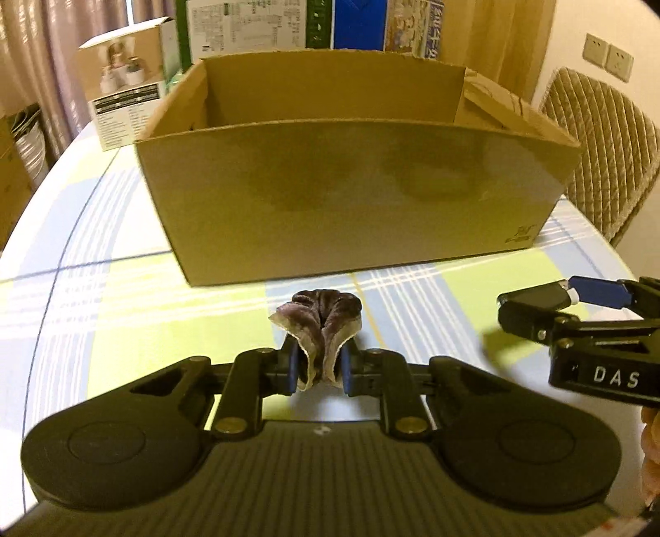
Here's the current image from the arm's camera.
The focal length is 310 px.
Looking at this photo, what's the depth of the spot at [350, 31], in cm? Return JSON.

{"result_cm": 37.8}

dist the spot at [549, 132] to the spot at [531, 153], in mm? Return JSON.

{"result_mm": 85}

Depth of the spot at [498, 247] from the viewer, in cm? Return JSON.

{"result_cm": 26.0}

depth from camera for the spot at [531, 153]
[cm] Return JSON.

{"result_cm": 17.8}

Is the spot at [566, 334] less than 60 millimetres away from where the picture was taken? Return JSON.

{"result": false}

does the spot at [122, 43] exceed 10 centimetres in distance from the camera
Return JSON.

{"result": true}

